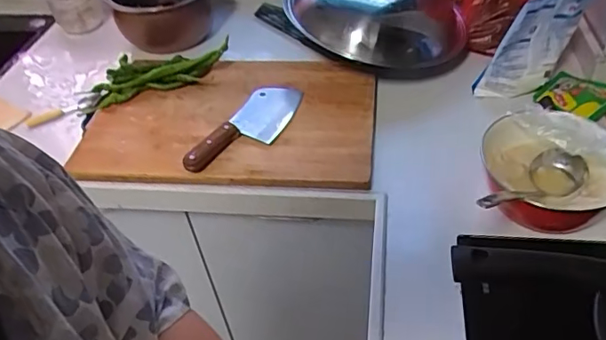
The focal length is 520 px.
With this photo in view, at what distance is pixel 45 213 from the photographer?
0.245 metres

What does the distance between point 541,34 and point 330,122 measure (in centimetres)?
35.6

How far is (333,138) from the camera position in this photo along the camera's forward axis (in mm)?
774

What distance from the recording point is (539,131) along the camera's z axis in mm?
681

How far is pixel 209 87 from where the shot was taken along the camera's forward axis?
2.884ft

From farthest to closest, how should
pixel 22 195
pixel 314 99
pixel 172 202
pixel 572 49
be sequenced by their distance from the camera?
pixel 572 49 > pixel 314 99 > pixel 172 202 > pixel 22 195

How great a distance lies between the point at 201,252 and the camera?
877 mm

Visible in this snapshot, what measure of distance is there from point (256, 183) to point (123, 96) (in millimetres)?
302

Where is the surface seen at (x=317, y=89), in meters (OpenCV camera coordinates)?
(0.024, -0.132, 0.849)

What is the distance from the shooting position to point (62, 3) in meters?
1.067

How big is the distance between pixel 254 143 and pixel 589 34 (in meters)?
0.644

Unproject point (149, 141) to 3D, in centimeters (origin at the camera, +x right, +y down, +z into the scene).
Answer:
(-23.3, -4.3, 80.5)

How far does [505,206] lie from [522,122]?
159 mm

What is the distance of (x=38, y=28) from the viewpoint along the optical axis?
1.147 meters

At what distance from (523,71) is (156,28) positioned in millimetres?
657

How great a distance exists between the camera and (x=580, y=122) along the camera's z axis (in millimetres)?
679

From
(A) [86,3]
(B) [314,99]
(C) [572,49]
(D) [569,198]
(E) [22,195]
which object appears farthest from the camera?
(A) [86,3]

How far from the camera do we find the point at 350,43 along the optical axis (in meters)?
0.836

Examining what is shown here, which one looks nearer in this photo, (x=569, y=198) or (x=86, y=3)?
(x=569, y=198)

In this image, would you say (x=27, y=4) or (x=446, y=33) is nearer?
(x=446, y=33)

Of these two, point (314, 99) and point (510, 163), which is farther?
point (314, 99)

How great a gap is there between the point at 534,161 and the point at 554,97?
144 millimetres

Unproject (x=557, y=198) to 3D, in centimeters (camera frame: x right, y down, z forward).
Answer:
(33.7, 3.8, 67.1)
